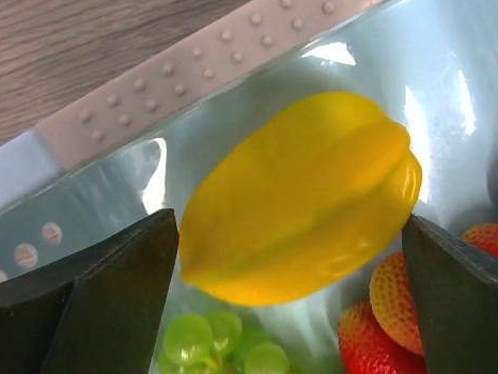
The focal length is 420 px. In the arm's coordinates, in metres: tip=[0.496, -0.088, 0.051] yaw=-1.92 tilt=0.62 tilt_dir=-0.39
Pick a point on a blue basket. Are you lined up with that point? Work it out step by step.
Blue basket: pixel (467, 42)
Going straight down, the gripper lands at: (289, 219)
Gap right in the picture ≈ 0.066 m
Gap up in the picture ≈ 0.062 m
Picture right, in the arm's axes = (cos(yaw), sin(yaw)) = (cos(-1.92), sin(-1.92)) = (-0.342, -0.940)
Picture up, in the arm's axes = (-sin(yaw), cos(yaw)) = (0.940, -0.342)
Move = gap right · picture right + gap up · picture up = 0.066 · (-0.342, -0.940) + 0.062 · (0.940, -0.342) = (0.036, -0.083) m
Target = tip + move = (0.496, -0.088) + (0.036, -0.083) = (0.532, -0.171) m
Distance to move = √(0.036² + (-0.083)²) = 0.090 m
Lined up (within 0.02 m)? 0.090 ≥ 0.02, so no
